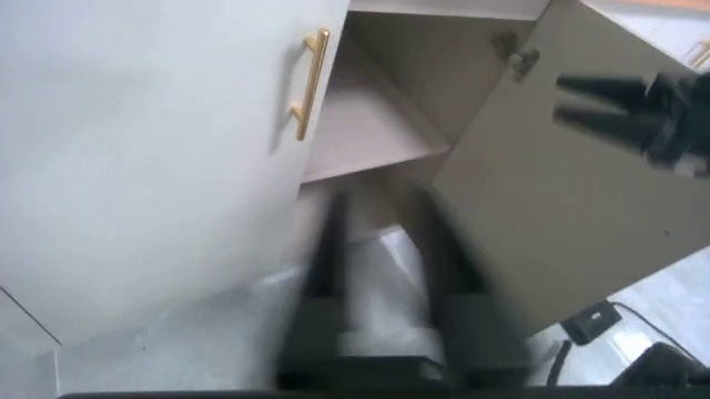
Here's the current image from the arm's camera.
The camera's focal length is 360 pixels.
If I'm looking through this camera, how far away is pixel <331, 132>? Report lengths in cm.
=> 67.3 centimeters
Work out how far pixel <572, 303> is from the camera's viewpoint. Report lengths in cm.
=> 67.2 centimeters
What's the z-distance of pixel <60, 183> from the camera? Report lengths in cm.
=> 36.3 centimeters
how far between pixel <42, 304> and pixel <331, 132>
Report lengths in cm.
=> 50.7 centimeters
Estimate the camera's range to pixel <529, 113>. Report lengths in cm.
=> 60.7 centimeters
